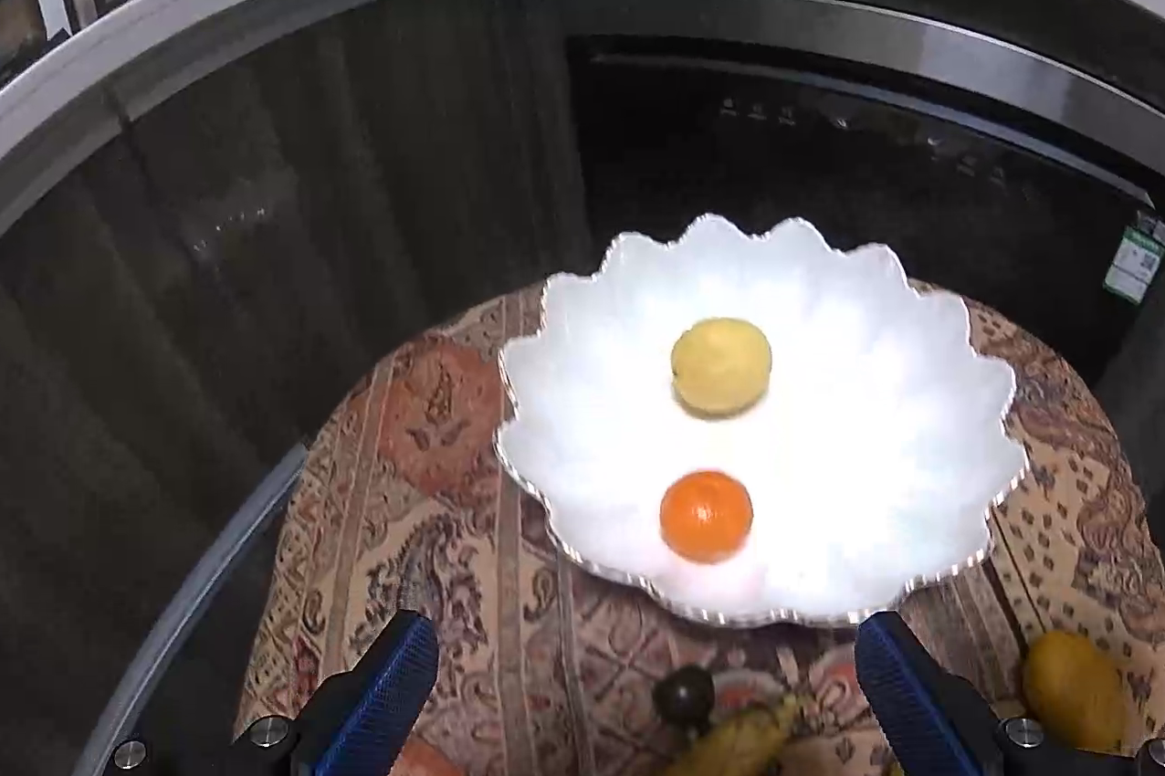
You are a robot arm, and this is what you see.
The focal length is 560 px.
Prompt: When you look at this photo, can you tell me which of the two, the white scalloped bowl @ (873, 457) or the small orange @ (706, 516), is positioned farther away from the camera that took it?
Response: The white scalloped bowl

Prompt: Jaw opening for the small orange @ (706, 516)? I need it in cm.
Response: 4.4 cm

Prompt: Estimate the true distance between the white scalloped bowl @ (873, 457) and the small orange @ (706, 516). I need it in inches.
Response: 4.8 in

